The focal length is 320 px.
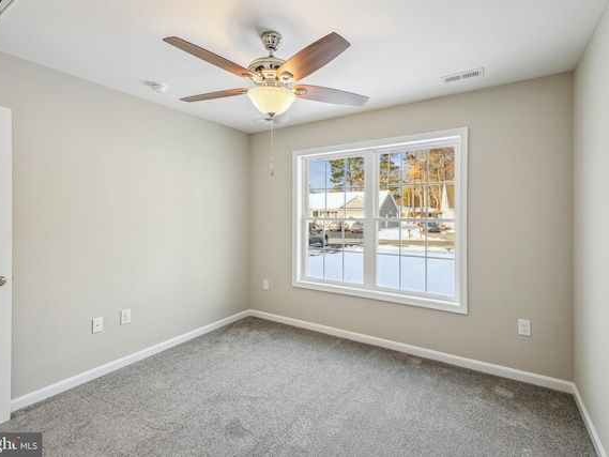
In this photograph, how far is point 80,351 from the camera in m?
2.75

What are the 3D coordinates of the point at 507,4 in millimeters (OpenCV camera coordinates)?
(1097, -1206, 1726)

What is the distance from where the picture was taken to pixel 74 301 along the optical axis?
107 inches

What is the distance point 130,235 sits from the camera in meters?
3.10

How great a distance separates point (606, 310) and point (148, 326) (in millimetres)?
3626

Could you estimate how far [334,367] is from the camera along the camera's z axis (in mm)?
2995

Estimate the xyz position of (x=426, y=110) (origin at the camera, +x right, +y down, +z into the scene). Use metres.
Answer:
(1.19, -1.14, 3.13)

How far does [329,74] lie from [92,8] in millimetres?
1567

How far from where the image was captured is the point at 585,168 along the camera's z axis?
85.5 inches

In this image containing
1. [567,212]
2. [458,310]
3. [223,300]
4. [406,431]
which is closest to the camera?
[406,431]

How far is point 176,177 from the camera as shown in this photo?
349 cm

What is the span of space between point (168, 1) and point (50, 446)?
266 centimetres

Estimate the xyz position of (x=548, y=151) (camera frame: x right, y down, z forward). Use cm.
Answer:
(196, -62, 257)

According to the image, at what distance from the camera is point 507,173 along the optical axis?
9.00 ft

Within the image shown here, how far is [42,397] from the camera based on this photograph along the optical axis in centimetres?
249

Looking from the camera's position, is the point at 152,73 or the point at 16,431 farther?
the point at 152,73

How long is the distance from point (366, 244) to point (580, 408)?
218 centimetres

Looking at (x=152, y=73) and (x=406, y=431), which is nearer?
(x=406, y=431)

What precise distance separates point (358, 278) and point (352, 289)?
16cm

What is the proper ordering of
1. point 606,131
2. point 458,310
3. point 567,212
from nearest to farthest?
point 606,131, point 567,212, point 458,310

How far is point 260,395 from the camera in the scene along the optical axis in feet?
8.34

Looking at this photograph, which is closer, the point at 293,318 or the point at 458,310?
the point at 458,310

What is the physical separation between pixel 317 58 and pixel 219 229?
2.79 metres
